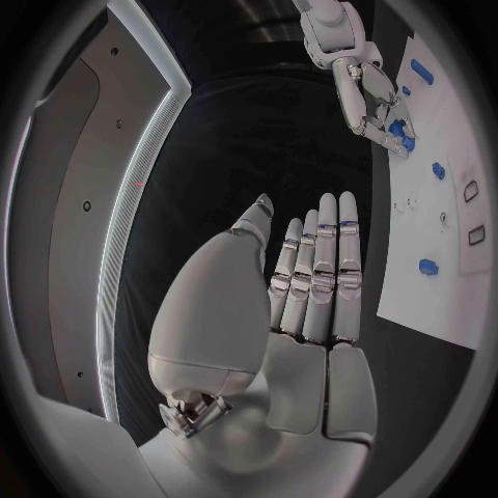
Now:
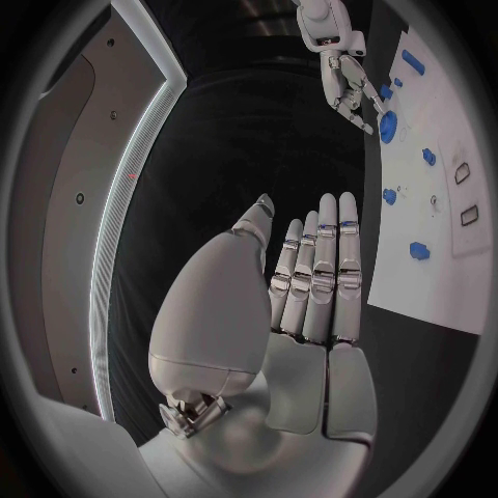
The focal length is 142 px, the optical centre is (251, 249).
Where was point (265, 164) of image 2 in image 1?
[271, 172]
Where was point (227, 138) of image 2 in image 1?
[233, 146]
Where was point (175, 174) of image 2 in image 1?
[182, 183]
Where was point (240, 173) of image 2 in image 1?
[246, 182]
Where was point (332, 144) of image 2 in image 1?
[338, 151]
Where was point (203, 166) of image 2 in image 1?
[210, 174]
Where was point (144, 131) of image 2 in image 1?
[150, 139]
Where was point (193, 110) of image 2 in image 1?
[198, 118]
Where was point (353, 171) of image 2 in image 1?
[359, 178]
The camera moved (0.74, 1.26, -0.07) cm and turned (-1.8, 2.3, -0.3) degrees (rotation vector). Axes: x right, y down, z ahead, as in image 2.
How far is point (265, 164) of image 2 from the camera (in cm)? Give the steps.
Match in image 1: (271, 172)
Lens distortion: too large to triangulate
Depth by eye ≈ 63.9 cm
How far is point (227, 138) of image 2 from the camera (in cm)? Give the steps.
Match in image 1: (233, 146)
Lens distortion: too large to triangulate
Depth by eye ≈ 72.3 cm
